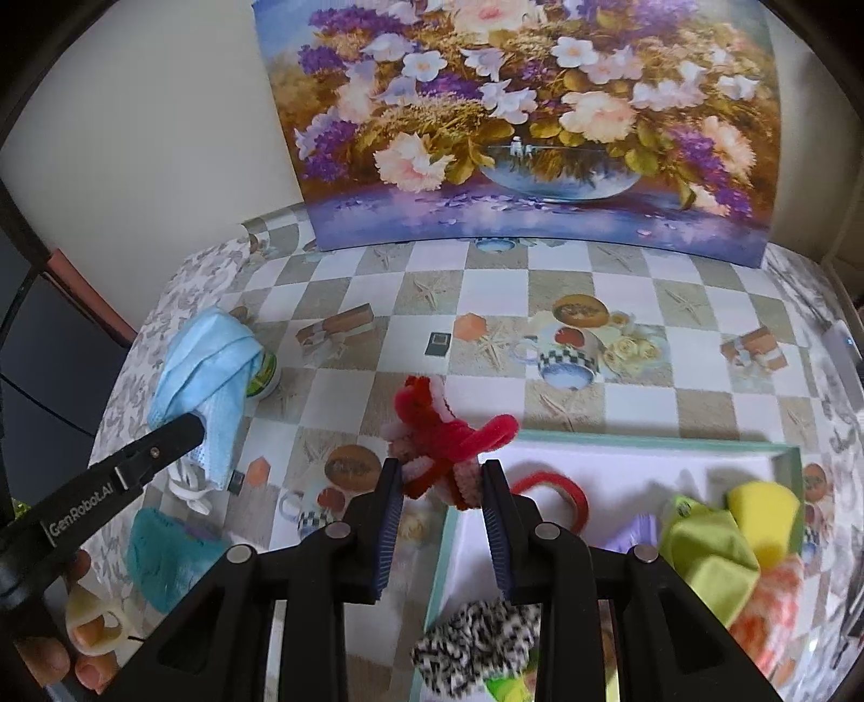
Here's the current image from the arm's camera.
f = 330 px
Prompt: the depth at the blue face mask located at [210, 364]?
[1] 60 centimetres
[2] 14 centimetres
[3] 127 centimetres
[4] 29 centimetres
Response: [2]

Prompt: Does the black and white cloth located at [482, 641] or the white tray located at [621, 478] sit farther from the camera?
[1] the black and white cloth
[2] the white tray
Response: [2]

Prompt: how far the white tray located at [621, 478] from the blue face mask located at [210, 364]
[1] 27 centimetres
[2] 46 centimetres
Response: [1]

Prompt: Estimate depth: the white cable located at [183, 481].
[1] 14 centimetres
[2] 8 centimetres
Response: [1]

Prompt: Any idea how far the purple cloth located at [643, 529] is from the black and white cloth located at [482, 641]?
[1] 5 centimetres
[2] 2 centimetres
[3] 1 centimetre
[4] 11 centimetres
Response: [4]

